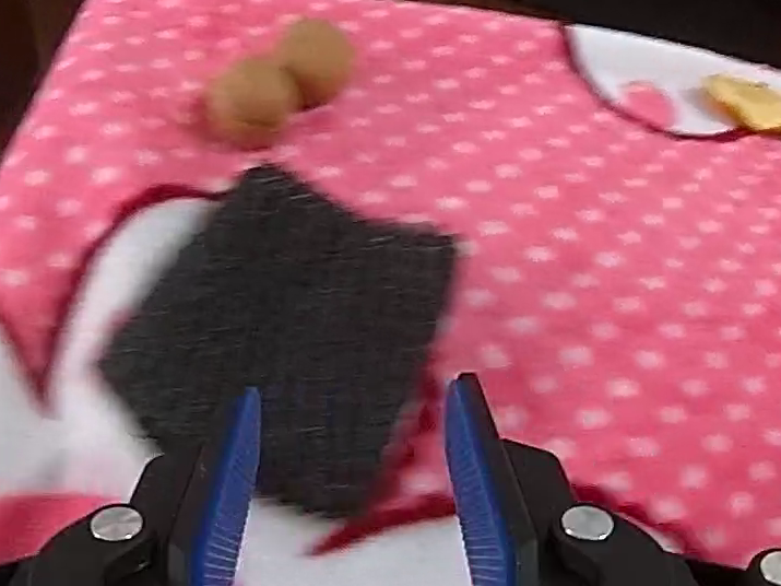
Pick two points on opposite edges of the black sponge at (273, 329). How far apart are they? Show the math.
True span ≈ 7.8 cm
Opposite edges: (158, 279), (418, 392)
Apparent span = √((418 − 158)² + (392 − 279)²) = 283 px
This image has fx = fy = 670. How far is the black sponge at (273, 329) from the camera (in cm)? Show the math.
Depth = focal length × true span ÷ apparent span = 670 × 7.8 ÷ 283 = 18.5 cm
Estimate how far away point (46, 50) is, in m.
1.160
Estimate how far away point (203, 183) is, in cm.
23.5
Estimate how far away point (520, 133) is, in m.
0.273
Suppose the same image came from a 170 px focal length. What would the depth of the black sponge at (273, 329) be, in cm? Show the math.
Depth = focal length × true span ÷ apparent span = 170 × 7.8 ÷ 283 = 4.7 cm
